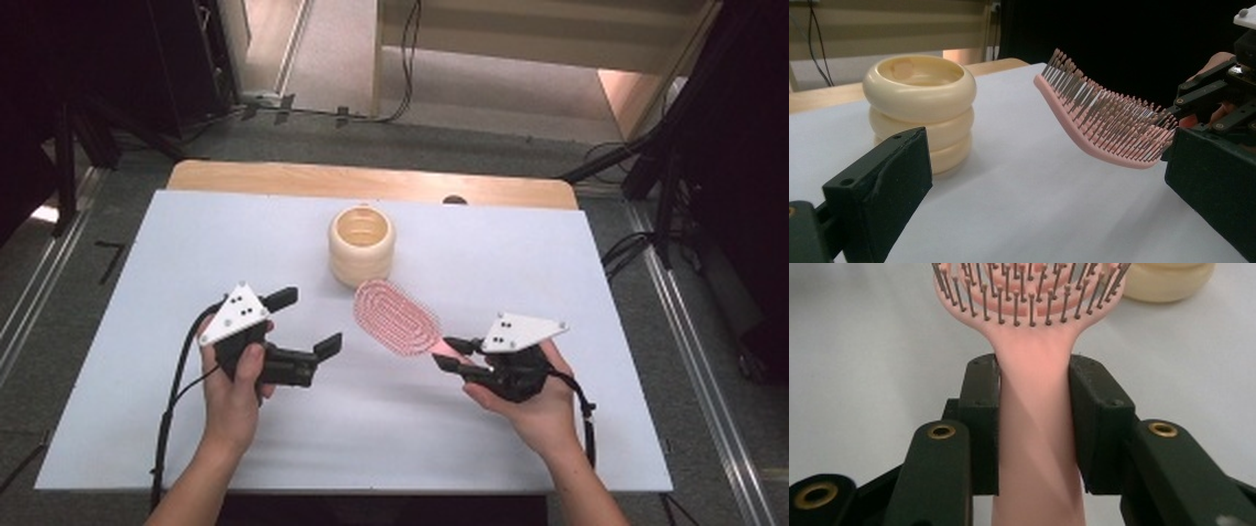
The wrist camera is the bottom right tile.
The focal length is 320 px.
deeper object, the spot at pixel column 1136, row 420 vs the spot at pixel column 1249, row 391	The spot at pixel column 1249, row 391
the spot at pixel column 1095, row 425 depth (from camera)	8.0 centimetres
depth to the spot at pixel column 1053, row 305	10.5 centimetres
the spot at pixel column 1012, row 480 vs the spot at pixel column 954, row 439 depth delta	2.1 centimetres
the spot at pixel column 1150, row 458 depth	6.7 centimetres
